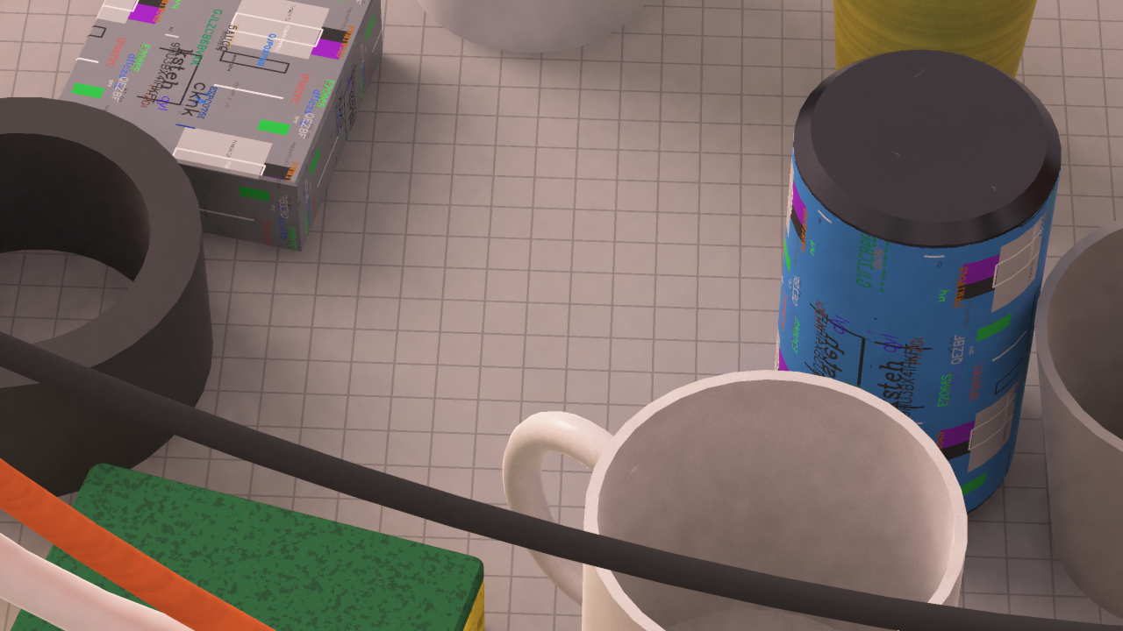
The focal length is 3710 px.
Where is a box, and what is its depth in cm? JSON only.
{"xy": [238, 98], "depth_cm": 104.4}
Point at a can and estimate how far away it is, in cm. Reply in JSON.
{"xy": [922, 246], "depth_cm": 89.2}
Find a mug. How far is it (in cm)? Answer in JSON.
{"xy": [752, 499], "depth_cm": 92.5}
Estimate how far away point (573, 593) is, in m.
0.939
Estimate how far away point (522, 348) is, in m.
1.023
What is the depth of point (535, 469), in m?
0.920
